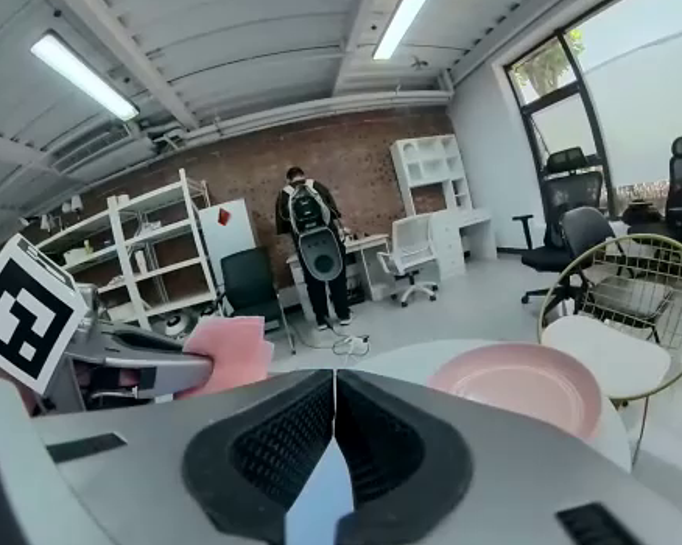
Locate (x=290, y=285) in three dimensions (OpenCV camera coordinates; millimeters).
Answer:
(-664, 177, 3068)

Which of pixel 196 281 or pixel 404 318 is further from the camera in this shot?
pixel 196 281

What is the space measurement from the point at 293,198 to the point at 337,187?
1208 mm

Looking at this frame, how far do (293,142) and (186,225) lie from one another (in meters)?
1.72

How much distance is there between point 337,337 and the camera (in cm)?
212.4

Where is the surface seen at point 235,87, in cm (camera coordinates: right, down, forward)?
(-122.5, -213.0, 214.6)

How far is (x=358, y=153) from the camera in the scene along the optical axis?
3.02 meters

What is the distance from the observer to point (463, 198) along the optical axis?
10.163 ft

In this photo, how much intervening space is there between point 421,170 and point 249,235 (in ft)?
7.65

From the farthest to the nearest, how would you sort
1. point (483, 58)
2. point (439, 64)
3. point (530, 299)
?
point (439, 64)
point (483, 58)
point (530, 299)

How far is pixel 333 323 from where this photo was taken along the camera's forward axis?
2414mm

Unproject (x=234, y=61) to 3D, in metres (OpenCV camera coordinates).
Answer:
(-1.075, -2.107, 1.730)

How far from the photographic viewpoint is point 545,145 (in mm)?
2177

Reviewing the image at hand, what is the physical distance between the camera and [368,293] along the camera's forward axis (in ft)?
9.42

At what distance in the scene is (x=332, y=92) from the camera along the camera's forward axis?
2617 mm

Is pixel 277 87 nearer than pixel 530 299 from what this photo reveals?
No

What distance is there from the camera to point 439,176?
3.00 meters

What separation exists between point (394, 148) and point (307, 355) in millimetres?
2764

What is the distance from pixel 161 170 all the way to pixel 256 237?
1683mm

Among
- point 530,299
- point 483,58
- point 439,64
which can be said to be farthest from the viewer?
point 439,64

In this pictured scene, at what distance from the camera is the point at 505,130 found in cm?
235.7

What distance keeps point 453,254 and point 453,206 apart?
33.91 inches
